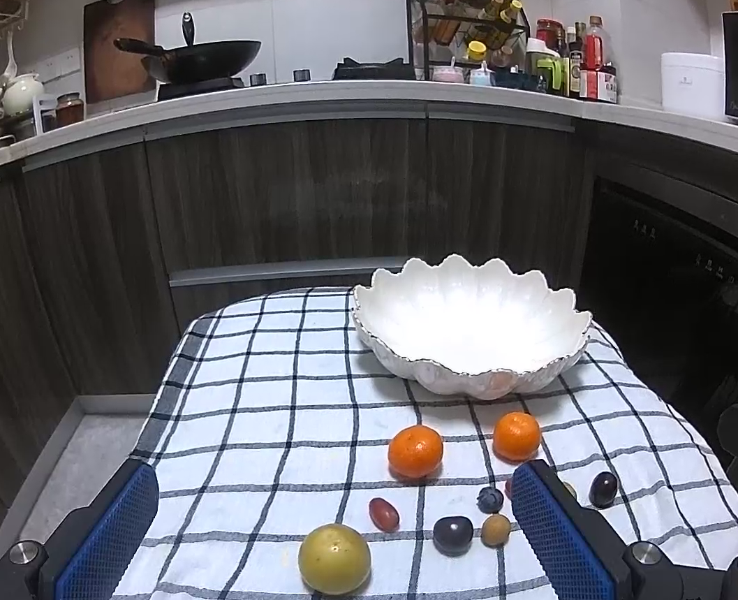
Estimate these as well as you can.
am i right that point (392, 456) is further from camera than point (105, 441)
No

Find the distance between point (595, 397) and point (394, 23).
Approximately 128.6 centimeters

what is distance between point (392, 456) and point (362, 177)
Approximately 66.1 centimeters

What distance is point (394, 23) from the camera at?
Approximately 119.9 centimeters

